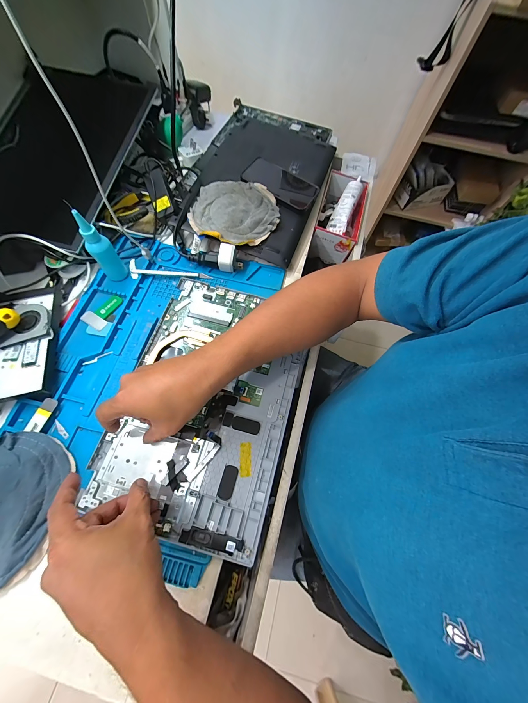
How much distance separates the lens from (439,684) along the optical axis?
166 millimetres

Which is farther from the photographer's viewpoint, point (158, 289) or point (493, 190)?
point (493, 190)

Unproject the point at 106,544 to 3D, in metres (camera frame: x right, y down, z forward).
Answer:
(-0.138, 0.170, 0.221)

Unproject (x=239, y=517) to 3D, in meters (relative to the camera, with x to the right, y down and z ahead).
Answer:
(-0.031, 0.208, 0.317)

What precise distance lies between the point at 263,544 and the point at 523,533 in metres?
0.275

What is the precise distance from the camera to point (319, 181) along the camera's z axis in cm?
50.8

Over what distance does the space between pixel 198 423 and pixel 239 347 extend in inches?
5.39

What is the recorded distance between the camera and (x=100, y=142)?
609 millimetres

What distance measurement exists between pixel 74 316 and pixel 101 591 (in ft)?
1.215

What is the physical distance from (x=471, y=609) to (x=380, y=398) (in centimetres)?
16.5

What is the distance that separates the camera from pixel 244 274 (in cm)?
45.8

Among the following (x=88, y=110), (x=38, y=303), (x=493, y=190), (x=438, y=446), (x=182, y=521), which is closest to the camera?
(x=438, y=446)

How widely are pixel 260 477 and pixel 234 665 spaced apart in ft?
0.519

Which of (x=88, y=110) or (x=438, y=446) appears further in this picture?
(x=88, y=110)

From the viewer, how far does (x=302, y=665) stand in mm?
801

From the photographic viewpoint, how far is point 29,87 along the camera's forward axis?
1.629 ft

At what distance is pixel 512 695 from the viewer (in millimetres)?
136

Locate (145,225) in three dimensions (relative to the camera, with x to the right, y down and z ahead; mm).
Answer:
(-223, -237, 475)

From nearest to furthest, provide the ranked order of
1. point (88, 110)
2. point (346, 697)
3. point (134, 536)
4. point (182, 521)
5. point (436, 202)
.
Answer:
point (134, 536)
point (182, 521)
point (88, 110)
point (346, 697)
point (436, 202)

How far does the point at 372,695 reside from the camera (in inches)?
30.86

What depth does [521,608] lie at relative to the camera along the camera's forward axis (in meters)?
0.141

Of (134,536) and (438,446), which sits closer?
(438,446)

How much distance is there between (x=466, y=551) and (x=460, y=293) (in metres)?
0.204
